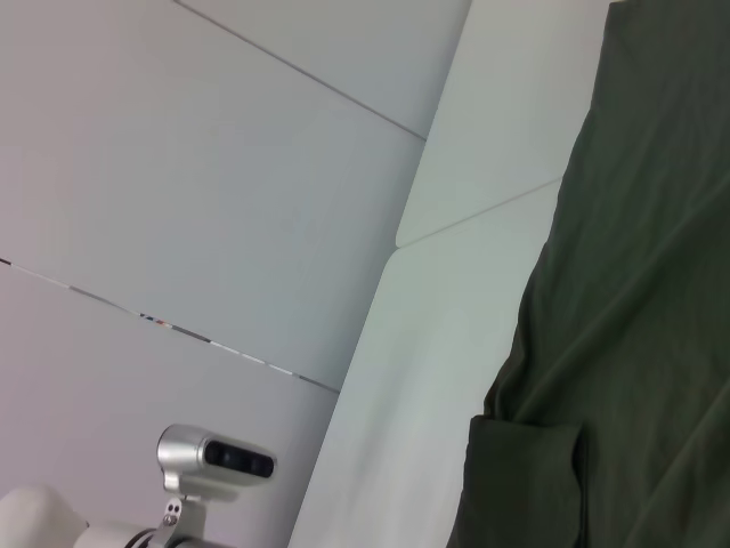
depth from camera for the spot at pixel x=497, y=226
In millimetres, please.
693 mm
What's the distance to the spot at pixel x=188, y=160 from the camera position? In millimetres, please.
917 mm
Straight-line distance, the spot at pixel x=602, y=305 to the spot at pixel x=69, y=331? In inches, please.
25.5 in
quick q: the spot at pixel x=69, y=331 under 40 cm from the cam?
nope
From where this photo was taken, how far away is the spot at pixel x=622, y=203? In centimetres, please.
51.8 cm
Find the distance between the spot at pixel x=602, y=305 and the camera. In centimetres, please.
48.2 cm
